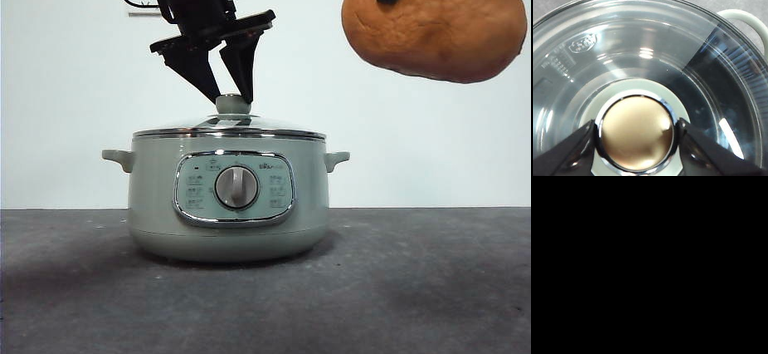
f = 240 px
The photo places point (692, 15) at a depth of 18.4 cm.
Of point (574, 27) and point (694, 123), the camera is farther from point (694, 123).
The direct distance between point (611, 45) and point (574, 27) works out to 3.2 cm.
